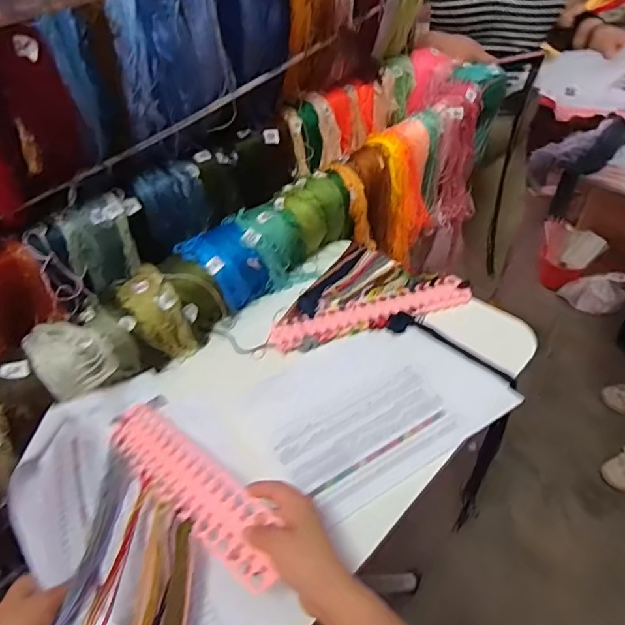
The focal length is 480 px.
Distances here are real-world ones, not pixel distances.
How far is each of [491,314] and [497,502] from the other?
1001 millimetres

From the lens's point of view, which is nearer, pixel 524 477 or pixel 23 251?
pixel 23 251

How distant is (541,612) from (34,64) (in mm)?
1683

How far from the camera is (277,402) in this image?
23.73 inches

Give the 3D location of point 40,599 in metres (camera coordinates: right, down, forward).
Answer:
(-0.236, 0.249, 0.413)

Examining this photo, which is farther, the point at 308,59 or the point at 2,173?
the point at 308,59

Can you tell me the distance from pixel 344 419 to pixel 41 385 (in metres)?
0.355

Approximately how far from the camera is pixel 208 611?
1.437 feet

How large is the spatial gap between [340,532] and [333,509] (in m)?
0.025

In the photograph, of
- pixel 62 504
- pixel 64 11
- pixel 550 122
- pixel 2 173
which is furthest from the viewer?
pixel 550 122

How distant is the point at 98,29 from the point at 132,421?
1.588 ft

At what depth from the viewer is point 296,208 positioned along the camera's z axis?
0.739 m

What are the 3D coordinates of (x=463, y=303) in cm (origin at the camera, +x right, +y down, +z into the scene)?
(22.0, -1.4, 69.6)

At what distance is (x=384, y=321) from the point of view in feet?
2.222

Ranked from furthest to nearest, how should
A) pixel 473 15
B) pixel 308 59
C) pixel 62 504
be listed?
pixel 473 15, pixel 308 59, pixel 62 504

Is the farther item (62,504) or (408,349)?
(408,349)

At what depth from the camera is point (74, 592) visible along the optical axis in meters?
0.428

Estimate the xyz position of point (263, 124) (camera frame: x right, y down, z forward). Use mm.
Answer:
(-87, -337, 856)

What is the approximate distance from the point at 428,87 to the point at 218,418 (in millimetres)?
824

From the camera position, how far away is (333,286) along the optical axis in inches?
28.88

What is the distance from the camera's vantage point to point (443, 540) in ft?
4.109

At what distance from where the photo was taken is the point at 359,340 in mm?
661

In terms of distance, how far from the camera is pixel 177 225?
778 mm
